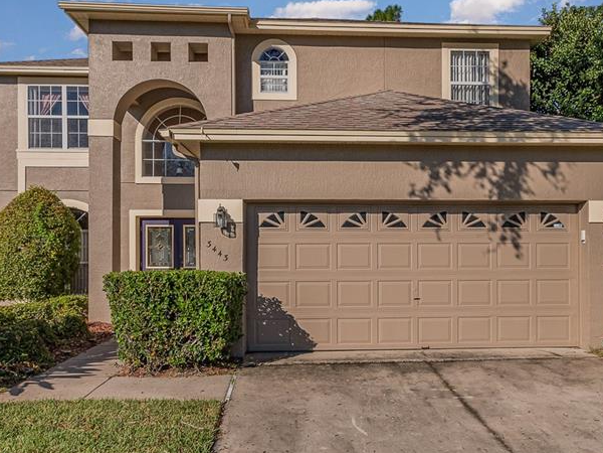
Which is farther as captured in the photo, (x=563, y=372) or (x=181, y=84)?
(x=181, y=84)

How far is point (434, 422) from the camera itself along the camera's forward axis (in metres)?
5.33

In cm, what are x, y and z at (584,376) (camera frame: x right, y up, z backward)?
(374, -198, -677)

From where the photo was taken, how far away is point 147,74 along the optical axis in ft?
37.2

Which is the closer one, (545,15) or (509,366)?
(509,366)

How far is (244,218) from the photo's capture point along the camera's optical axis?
8261 mm

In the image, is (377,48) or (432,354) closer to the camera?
(432,354)

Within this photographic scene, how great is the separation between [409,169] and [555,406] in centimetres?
397

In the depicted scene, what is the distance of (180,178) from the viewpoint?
41.3 ft

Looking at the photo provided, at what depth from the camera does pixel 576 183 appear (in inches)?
322

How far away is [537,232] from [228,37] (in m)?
7.32

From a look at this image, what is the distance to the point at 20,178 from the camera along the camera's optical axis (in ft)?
45.6

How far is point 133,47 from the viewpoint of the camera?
11360 millimetres

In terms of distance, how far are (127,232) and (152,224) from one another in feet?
1.87

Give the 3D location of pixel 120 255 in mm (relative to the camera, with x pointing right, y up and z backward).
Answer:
(-4027, -629, -12244)

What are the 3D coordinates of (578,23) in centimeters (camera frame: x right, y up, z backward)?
(624, 456, -1132)

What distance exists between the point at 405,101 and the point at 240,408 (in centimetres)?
669

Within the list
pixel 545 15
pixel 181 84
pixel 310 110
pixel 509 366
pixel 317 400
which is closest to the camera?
pixel 317 400

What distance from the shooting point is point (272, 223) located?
8362 millimetres

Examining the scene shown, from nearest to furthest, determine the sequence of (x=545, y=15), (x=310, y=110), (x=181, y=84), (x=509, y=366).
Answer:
(x=509, y=366), (x=310, y=110), (x=181, y=84), (x=545, y=15)

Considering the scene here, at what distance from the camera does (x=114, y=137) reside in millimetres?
11689

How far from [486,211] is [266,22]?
6392 millimetres

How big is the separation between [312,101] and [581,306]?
6848 millimetres
